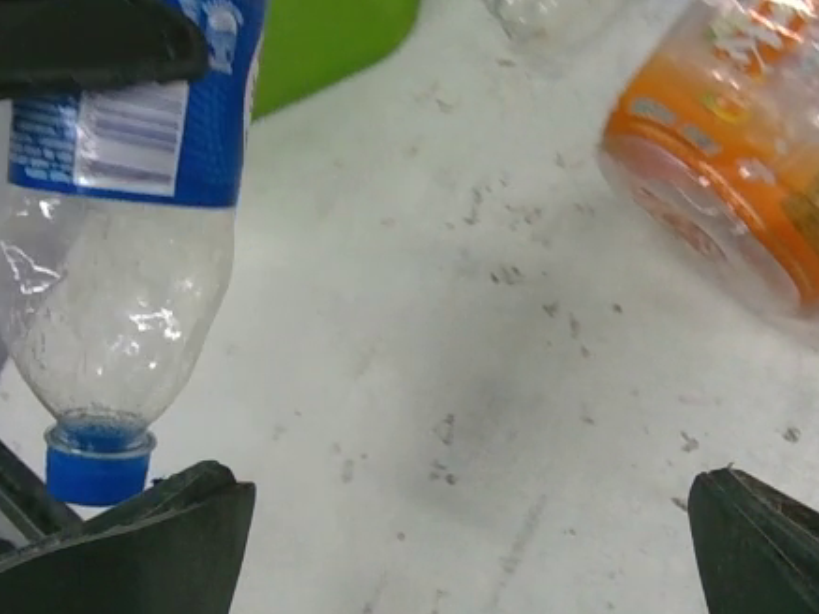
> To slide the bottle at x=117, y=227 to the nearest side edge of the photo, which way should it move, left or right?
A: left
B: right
A: left
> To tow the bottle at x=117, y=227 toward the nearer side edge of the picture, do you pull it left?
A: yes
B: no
A: yes
